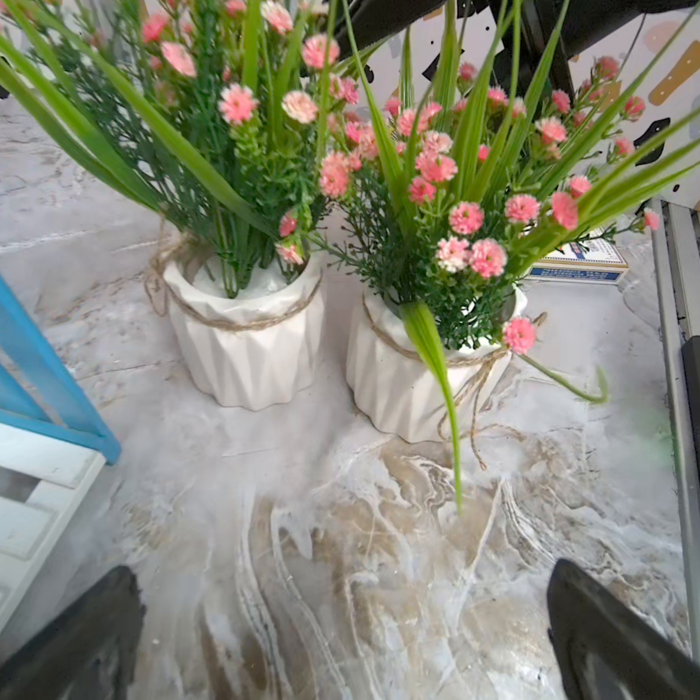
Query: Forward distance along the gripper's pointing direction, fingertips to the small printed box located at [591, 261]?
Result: 10.9 in
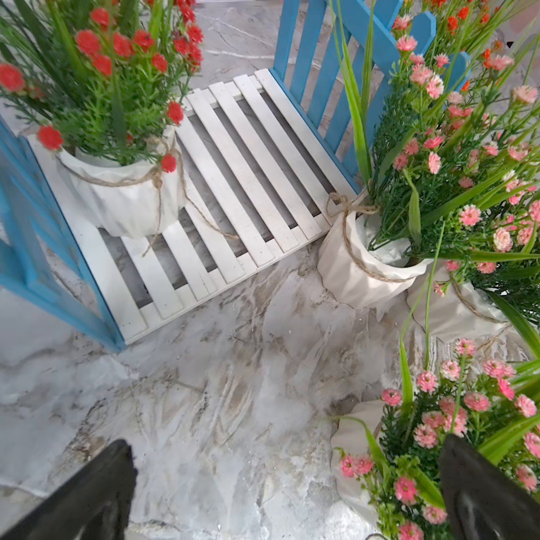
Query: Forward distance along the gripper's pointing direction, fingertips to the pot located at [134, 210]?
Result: 6.7 in
